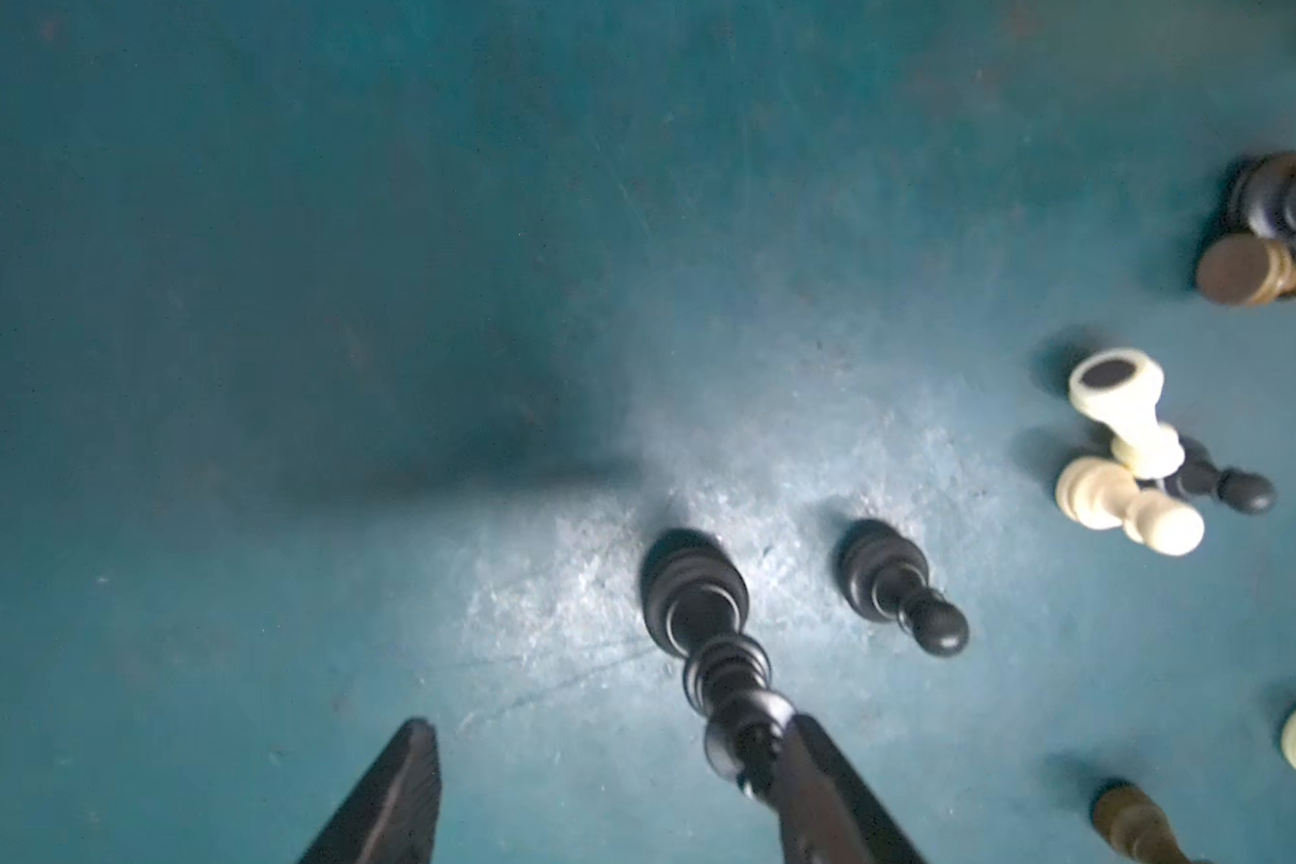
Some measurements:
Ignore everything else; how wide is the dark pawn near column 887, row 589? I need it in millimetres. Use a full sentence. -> The real-world width of the dark pawn near column 887, row 589 is close to 17mm.
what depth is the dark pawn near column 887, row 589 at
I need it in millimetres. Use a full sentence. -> Along the camera's viewing axis, the dark pawn near column 887, row 589 is 150mm out.
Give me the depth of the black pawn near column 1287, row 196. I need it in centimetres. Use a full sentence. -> The estimated depth of the black pawn near column 1287, row 196 from the camera is 14.4cm.
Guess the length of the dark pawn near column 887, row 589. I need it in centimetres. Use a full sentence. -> The true length of the dark pawn near column 887, row 589, not its pixel size, is 3.3cm.
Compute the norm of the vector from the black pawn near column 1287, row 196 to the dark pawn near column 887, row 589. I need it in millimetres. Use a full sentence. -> The distance from the black pawn near column 1287, row 196 to the dark pawn near column 887, row 589 is 120mm.
